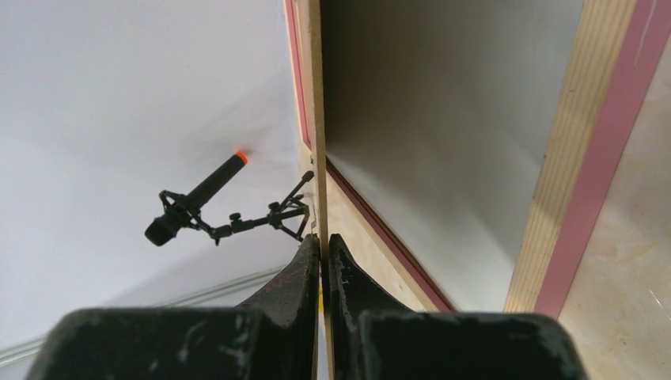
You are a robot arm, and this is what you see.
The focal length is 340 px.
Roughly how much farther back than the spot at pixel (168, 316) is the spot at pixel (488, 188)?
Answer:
16.2 centimetres
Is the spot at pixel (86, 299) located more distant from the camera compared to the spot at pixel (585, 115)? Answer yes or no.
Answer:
yes
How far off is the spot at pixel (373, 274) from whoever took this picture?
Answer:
43.1 centimetres
